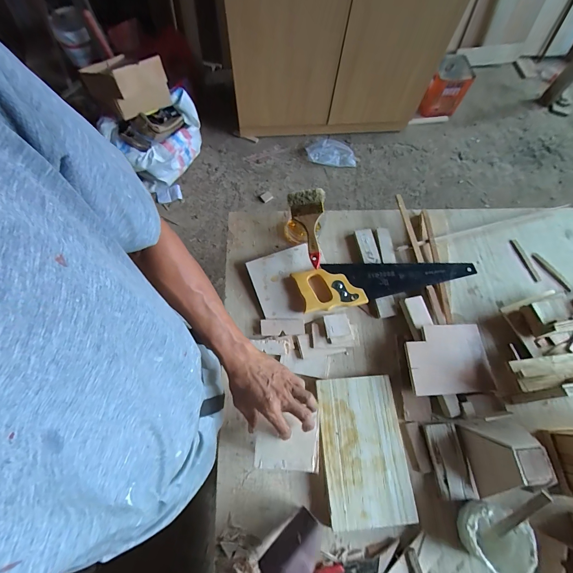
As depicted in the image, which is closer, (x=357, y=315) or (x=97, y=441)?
(x=97, y=441)

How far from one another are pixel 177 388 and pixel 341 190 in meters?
1.797

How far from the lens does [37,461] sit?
17.5 centimetres

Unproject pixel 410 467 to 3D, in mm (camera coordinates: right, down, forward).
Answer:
(224, 328, 525)

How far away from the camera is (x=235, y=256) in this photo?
683 millimetres

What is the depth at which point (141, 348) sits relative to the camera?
0.859ft

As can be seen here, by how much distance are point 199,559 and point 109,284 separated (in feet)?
4.383

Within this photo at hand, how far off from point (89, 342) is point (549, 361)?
725 millimetres

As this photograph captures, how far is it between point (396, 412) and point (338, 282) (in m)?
0.278

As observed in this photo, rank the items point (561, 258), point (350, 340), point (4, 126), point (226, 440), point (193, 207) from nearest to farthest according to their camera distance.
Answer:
point (4, 126) < point (226, 440) < point (350, 340) < point (561, 258) < point (193, 207)

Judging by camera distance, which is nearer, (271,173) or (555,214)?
(555,214)

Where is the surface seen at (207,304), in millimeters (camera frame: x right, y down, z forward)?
(-112, 25, 414)

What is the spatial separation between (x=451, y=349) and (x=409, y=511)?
296 millimetres

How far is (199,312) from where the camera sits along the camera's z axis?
40.7 centimetres

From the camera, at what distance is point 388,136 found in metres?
2.052

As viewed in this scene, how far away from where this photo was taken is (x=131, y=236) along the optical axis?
333 millimetres

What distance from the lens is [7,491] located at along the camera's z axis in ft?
0.508

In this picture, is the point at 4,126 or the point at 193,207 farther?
the point at 193,207

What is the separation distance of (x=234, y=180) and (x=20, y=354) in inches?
70.41

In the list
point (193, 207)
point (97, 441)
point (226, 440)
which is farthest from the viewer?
point (193, 207)

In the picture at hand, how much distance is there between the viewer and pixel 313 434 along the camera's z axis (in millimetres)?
466

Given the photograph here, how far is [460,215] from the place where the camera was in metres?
0.769

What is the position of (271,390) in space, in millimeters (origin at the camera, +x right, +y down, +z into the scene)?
(-22, 153, 426)
